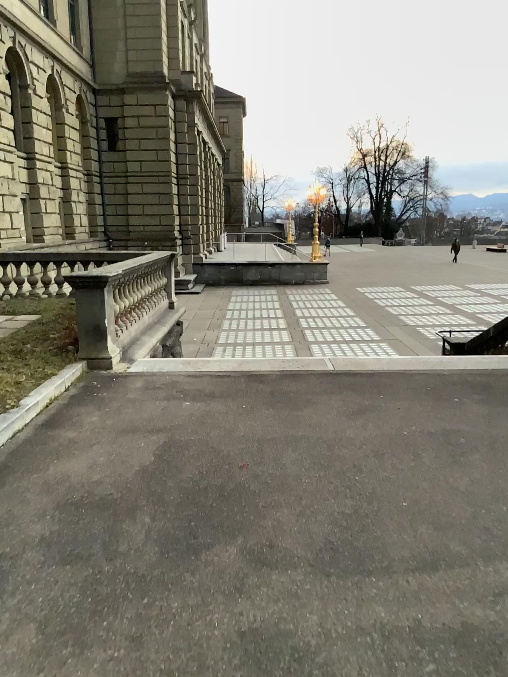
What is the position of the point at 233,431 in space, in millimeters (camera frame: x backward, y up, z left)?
(-4383, -781, 157)

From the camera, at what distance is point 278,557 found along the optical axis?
8.89 feet

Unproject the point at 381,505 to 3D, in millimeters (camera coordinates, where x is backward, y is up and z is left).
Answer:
(-3221, -999, -735)

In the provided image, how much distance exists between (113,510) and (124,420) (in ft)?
4.81

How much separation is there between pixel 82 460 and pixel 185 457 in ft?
2.29

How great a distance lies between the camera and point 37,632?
220cm

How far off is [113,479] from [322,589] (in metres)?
1.62

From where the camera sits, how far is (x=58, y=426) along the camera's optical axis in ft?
14.5

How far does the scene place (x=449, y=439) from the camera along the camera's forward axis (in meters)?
4.18

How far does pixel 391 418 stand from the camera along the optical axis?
466 cm

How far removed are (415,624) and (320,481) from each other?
1300 mm

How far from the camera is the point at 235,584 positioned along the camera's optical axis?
2.51m

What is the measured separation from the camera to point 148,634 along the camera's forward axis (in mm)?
2189

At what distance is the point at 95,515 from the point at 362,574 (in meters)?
1.48

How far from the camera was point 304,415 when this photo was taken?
15.6ft

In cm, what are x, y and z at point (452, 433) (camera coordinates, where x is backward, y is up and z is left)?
(-429, -78, -152)

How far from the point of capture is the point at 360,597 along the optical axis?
2432 mm

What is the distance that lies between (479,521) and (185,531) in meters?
1.58
